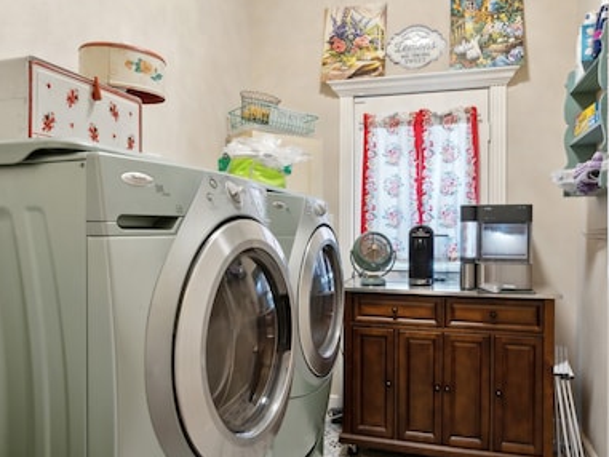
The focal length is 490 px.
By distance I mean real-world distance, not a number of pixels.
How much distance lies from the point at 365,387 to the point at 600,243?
1.25 meters

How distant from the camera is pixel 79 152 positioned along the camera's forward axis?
0.82 meters

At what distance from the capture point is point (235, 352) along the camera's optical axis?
115 cm

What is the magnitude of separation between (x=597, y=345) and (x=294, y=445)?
1.42 metres

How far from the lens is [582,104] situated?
85.1 inches

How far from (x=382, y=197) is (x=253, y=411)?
6.39 ft

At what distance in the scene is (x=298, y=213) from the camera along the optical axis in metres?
1.58

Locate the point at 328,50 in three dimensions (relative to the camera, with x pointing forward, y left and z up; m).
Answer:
(3.01, -0.15, 1.09)

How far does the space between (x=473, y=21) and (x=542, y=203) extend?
1.09 m

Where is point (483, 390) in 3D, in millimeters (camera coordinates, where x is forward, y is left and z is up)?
(2208, -812, -733)

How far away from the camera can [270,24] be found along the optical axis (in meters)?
3.16

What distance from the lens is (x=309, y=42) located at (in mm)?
3073

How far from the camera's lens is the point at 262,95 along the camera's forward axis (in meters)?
2.70

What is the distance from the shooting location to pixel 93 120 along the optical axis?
131 cm

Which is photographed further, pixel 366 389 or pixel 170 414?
pixel 366 389

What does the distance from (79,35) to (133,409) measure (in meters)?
1.49

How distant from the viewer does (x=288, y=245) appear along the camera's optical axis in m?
1.53

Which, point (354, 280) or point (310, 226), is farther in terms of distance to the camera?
point (354, 280)

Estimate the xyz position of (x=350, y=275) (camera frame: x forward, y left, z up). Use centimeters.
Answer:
(305, -29, -29)

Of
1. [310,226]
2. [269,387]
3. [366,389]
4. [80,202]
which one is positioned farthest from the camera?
[366,389]

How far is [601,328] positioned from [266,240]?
163cm

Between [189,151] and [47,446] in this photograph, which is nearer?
[47,446]

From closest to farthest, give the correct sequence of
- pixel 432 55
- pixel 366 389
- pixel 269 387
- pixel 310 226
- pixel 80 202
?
pixel 80 202 → pixel 269 387 → pixel 310 226 → pixel 366 389 → pixel 432 55
